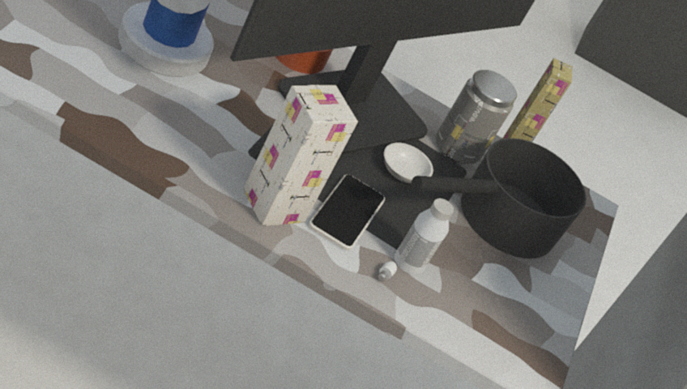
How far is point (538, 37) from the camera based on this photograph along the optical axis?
3.66 m

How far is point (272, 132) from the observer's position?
65.48 inches

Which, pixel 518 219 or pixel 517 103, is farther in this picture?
pixel 517 103

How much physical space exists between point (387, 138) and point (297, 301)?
65.6 cm

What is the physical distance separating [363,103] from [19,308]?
74.7 centimetres

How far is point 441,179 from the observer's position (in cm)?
173.6

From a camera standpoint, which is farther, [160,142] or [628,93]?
[628,93]

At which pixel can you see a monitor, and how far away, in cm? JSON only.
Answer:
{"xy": [371, 53], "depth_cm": 188.9}

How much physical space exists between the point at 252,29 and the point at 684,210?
6.428ft

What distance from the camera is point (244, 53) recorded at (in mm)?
1687

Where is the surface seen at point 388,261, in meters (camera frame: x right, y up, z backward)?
(0.064, -0.095, -1.751)

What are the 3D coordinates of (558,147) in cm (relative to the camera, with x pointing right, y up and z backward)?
(57.3, 12.4, -327.5)

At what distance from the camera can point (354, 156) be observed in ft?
6.20

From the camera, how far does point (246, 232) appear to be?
5.515 feet

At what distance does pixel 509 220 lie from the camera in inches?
72.00

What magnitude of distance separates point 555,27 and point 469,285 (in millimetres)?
2115

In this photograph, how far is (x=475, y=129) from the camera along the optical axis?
1.93 m

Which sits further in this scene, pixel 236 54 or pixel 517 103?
pixel 517 103
